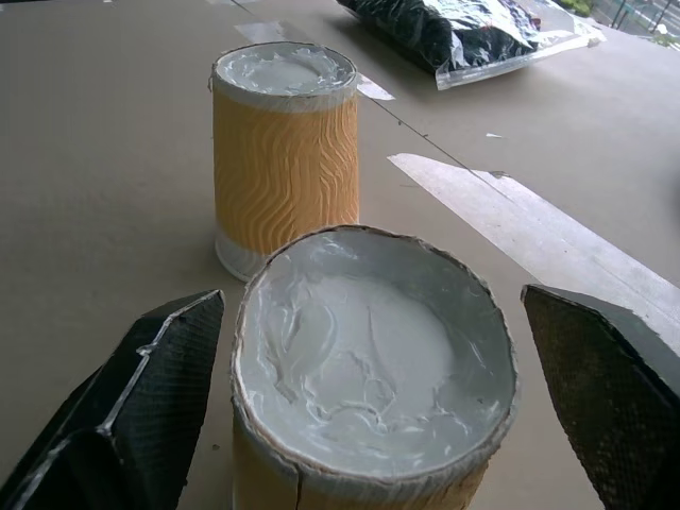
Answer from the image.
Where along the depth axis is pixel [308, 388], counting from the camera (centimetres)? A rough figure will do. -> About 7 centimetres
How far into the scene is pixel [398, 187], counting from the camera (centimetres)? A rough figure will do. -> About 23 centimetres
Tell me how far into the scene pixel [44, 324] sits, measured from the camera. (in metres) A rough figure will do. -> About 0.16 metres
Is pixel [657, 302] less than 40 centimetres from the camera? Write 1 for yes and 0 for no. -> 1
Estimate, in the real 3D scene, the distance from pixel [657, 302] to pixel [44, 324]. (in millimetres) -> About 257 millimetres
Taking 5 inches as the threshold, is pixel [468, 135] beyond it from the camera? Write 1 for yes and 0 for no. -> 1
